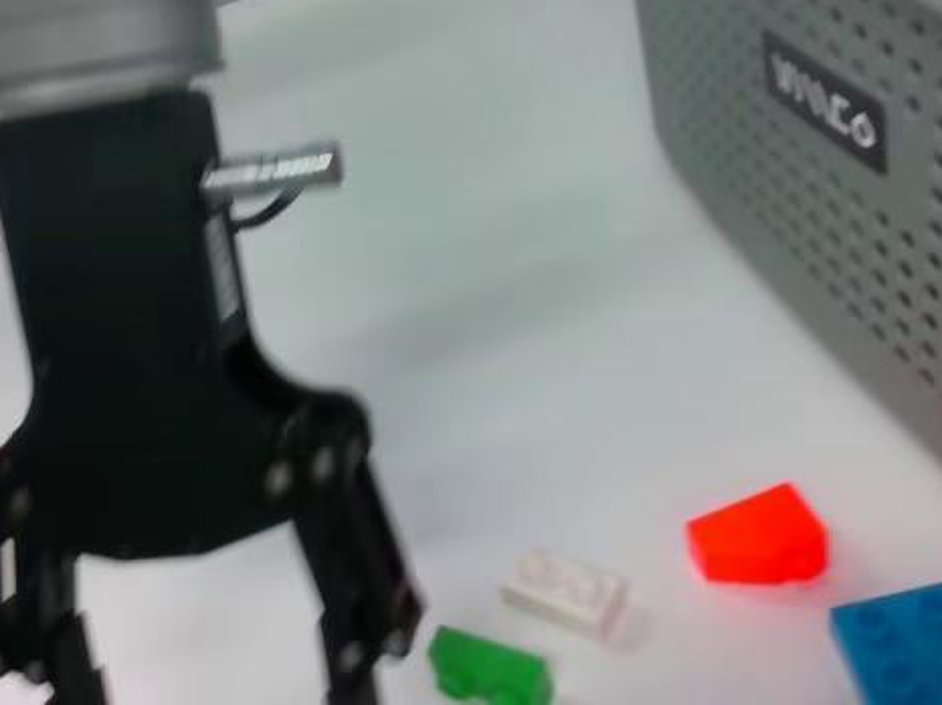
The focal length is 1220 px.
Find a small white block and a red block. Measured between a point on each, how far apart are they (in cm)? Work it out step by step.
Small white block: at (546, 584), depth ≈ 34.1 cm
Red block: at (767, 538), depth ≈ 32.4 cm
Gap across the image ≈ 5.8 cm
Depth gap = 34.1 - 32.4 = 1.7 cm
Distance = √(gap across the image² + depth gap²) = √(5.8² + 1.7²) = 6.0 cm
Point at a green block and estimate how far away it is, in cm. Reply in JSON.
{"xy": [476, 669], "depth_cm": 32.1}
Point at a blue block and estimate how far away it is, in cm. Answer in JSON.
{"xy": [910, 645], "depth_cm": 29.8}
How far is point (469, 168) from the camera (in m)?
0.51
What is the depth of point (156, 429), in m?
0.25
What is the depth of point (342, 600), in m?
0.26
